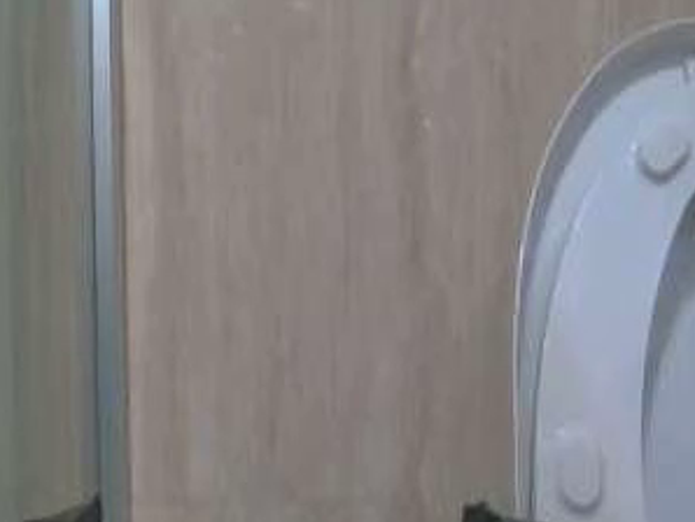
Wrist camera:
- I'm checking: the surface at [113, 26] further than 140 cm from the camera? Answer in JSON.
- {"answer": false}
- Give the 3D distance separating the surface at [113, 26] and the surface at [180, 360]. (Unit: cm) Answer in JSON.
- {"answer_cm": 30.7}
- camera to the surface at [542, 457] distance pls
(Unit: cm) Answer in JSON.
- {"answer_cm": 56.1}
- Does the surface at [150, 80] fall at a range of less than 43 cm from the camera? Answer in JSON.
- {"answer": false}
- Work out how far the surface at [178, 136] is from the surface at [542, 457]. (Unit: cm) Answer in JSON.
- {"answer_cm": 53.0}
